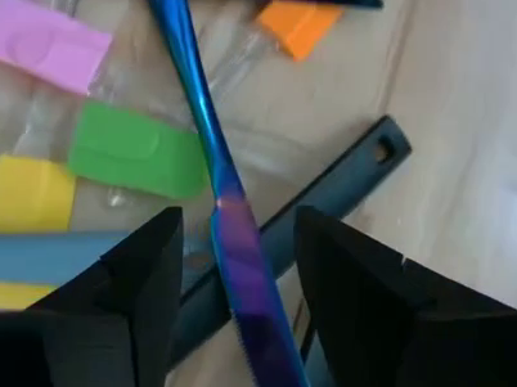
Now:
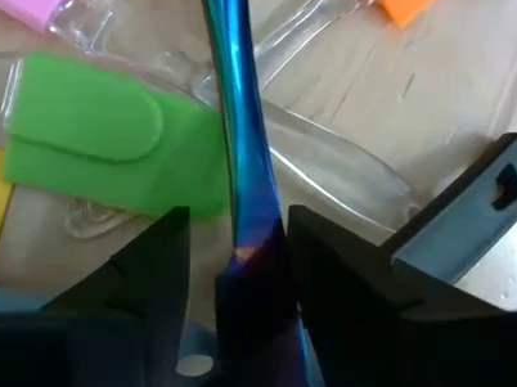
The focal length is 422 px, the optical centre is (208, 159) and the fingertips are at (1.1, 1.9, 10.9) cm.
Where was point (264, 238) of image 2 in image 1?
[232, 193]
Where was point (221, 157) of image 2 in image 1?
[195, 151]
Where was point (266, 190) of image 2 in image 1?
[229, 163]
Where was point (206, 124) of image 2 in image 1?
[184, 135]
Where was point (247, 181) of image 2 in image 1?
[217, 158]
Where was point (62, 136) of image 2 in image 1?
[102, 146]
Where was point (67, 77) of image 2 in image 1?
[102, 117]
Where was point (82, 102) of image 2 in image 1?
[112, 129]
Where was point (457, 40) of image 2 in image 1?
[340, 61]
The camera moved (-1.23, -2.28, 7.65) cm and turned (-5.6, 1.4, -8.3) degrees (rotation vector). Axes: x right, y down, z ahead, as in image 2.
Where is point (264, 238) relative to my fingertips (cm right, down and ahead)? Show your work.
Match in image 1: (232, 193)
Lens distortion: small
Corrected for the turn = (232, 193) rotated by (5.6, -1.4, 8.3) degrees = (219, 154)
Parallax in y = 154 - 238 = -84 px
Pixels from centre = 154 - 159 = -5 px
Depth = (focal length * move down - pixels from centre * move ahead) / parallax = (422 * (-2.28) - (-5) * 7.65) / (-84) = (-962.16 - (-38.25)) / (-84) = -923.91 / (-84) = 11.0 cm
Right of the camera = (x - centre x) * depth / focal length = (264 - 208) * 11.0 / 422 = 1.5 cm
Down from the camera = (y - centre y) * depth / focal length = (238 - 159) * 11.0 / 422 = 2.1 cm
From the fingertips = (right, down, depth) - fingertips = (1.5, 2.1, 11.0) - (1.1, 1.9, 10.9) = (0.4, 0.2, 0.1) cm
Is that point where the fingertips would close? yes
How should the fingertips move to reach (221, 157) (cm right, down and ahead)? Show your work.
Match in image 1: (195, 151)
Lens distortion: small
Corrected for the turn = (195, 151) rotated by (5.6, -1.4, 8.3) degrees = (189, 107)
Parallax in y = 107 - 157 = -50 px
Pixels from centre = 107 - 159 = -52 px
Depth = (focal length * move down - pixels from centre * move ahead) / parallax = (422 * (-2.28) - (-52) * 7.65) / (-50) = (-962.16 - (-397.8)) / (-50) = -564.36 / (-50) = 11.3 cm
Right of the camera = (x - centre x) * depth / focal length = (221 - 208) * 11.3 / 422 = 0.3 cm
Down from the camera = (y - centre y) * depth / focal length = (157 - 159) * 11.3 / 422 = -0.1 cm
From the fingertips = (right, down, depth) - fingertips = (0.3, -0.1, 11.3) - (1.1, 1.9, 10.9) = (-0.8, -2.0, 0.4) cm
Is that point where the fingertips would close? maybe
